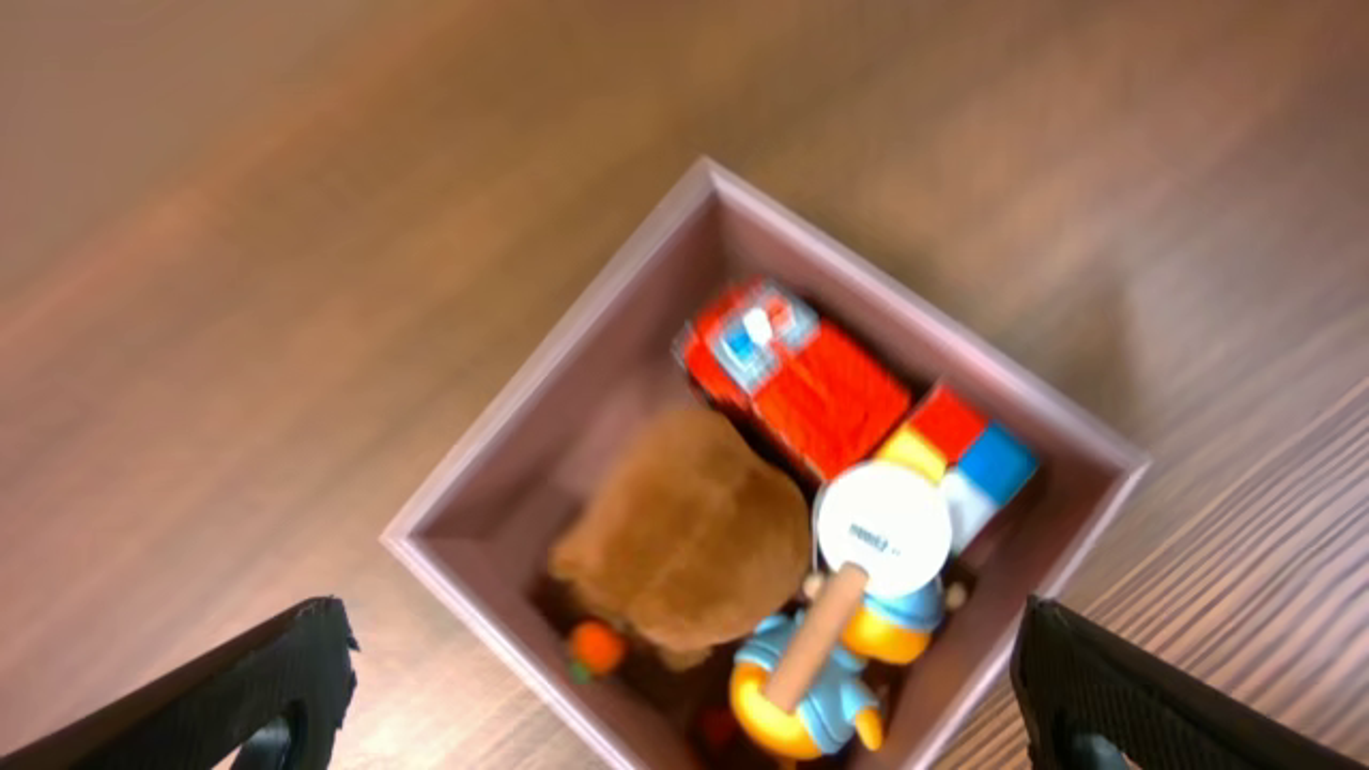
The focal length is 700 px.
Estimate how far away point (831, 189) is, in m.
0.37
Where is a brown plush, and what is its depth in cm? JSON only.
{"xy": [681, 557], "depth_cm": 26.5}
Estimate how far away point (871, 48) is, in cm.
39.2
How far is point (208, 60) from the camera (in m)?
0.45
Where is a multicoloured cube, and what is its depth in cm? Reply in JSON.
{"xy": [952, 445], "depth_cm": 27.9}
